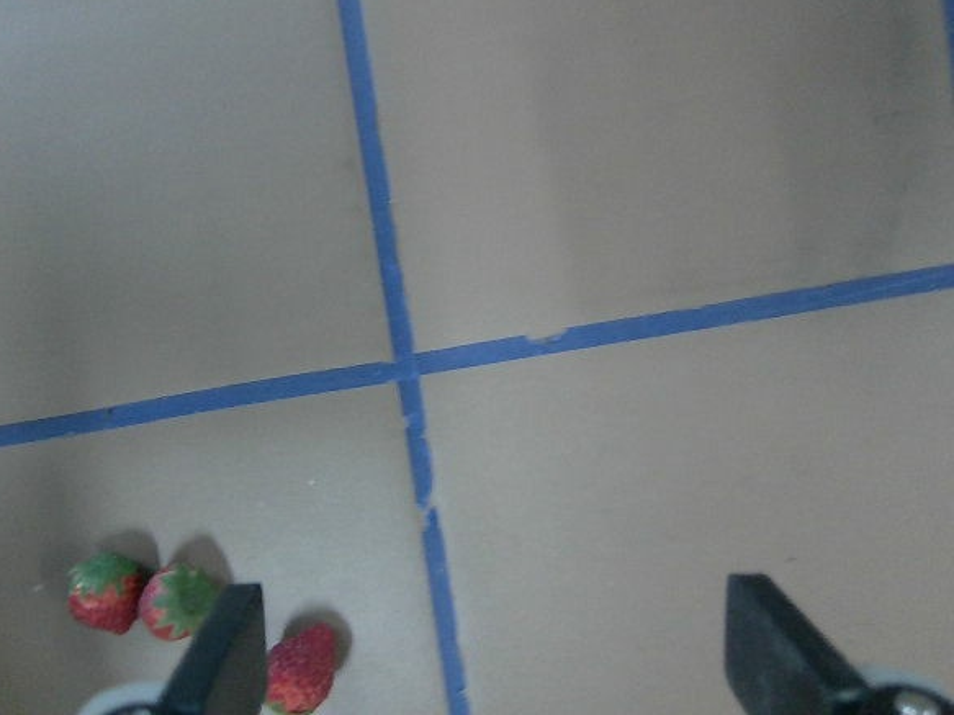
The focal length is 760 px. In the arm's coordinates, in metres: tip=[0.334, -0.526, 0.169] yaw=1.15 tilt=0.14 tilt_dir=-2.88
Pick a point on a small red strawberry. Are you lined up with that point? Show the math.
Small red strawberry: pixel (108, 583)
Going straight down, the gripper lands at: (499, 457)
Error right in the image ≈ -0.169 m
Error up in the image ≈ -0.050 m
Image right, in the arm's axes = (cos(yaw), sin(yaw)) = (cos(1.15), sin(1.15)) = (0.408, 0.913)
Image up, in the arm's axes = (-sin(yaw), cos(yaw)) = (-0.913, 0.408)
Move = error right · image right + error up · image up = -0.169 · (0.408, 0.913) + (-0.050) · (-0.913, 0.408) = (-0.023, -0.175) m
Target = tip + move = (0.334, -0.526) + (-0.023, -0.175) = (0.311, -0.701) m
Length of the move = √((-0.023)² + (-0.175)²) = 0.177 m
Lined up (within 0.02 m)? 0.177 ≥ 0.02, so no
